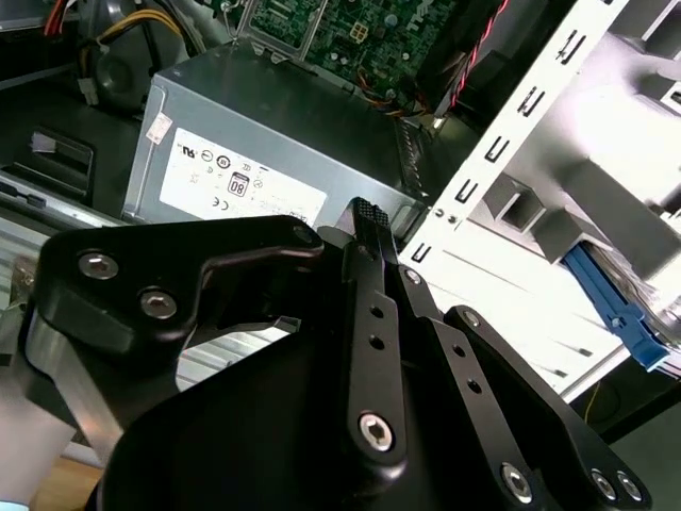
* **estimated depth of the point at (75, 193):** 0.216 meters
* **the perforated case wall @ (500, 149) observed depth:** 0.178 meters
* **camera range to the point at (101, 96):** 0.334 meters
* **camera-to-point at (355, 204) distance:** 0.151 meters
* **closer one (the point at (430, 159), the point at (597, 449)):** The point at (597, 449)
